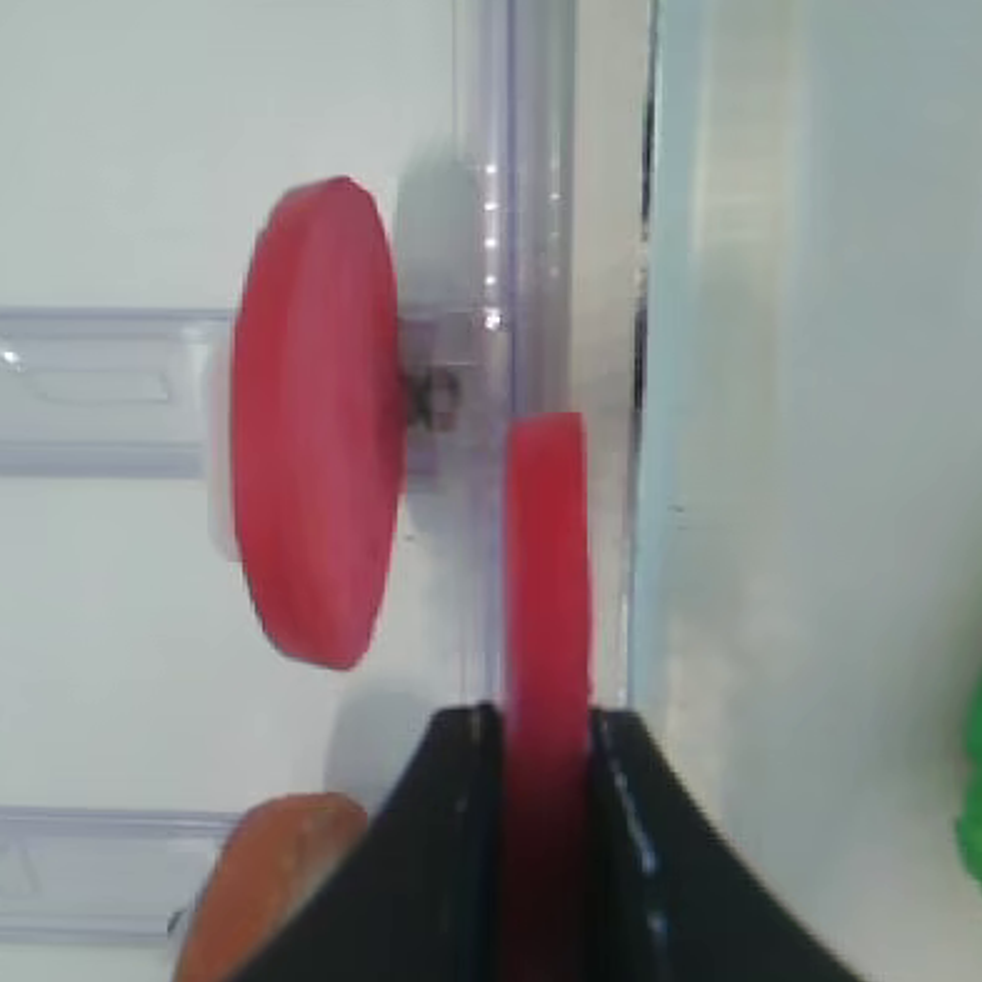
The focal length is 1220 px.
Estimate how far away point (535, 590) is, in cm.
11.5
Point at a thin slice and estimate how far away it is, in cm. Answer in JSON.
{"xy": [318, 396], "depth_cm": 17.7}
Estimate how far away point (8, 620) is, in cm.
26.9
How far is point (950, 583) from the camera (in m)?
0.25
